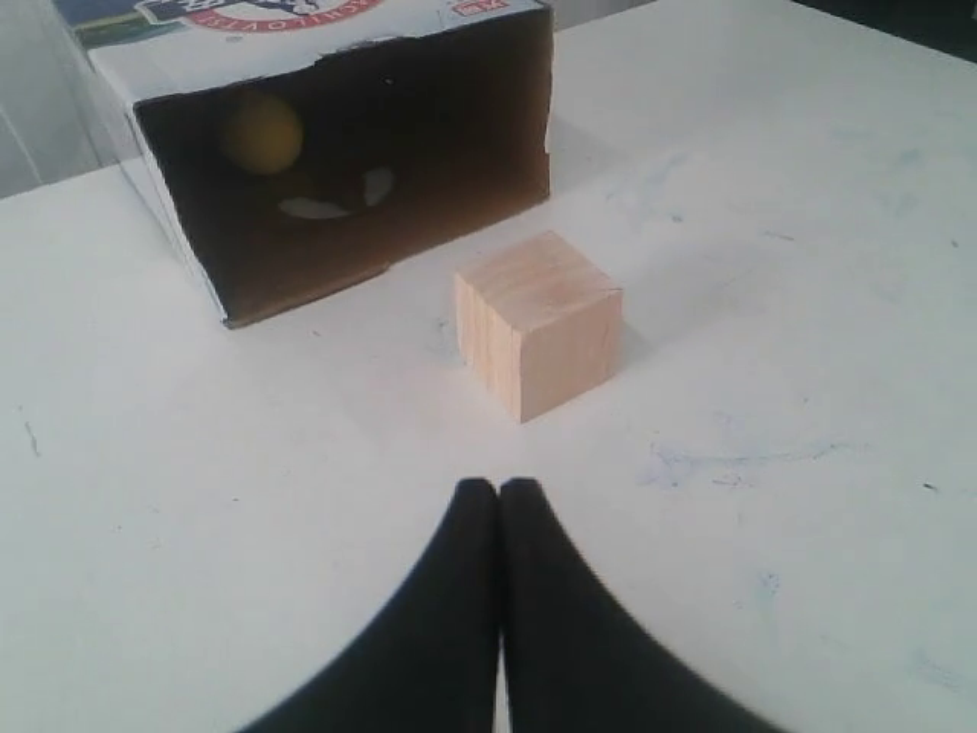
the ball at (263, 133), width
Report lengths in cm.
Roughly 4.4 centimeters.

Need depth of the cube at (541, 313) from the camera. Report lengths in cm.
Roughly 34.5 centimeters.

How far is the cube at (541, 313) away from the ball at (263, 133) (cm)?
Roughly 17.6 centimeters.

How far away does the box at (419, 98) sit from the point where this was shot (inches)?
Roughly 17.2 inches.

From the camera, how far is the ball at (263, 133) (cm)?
Roughly 39.2 centimeters.

